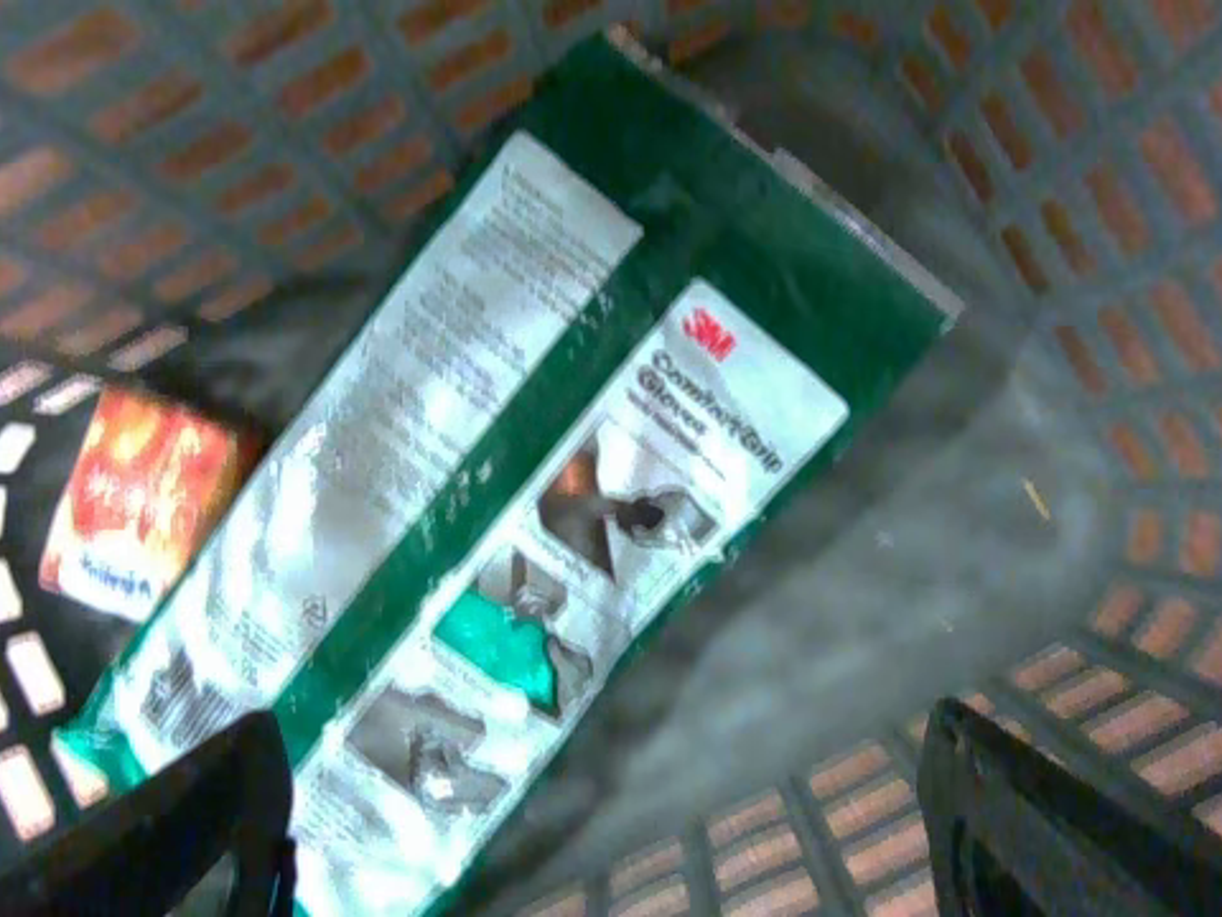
The orange box at column 164, row 462 is approximately 52 mm in width.
The distance between the lens and the grey plastic basket at column 1113, row 508 is 260 mm.
Measured from the camera, the orange box at column 164, row 462 is 274 mm away.
The estimate for the length of the orange box at column 164, row 462 is 74 mm.
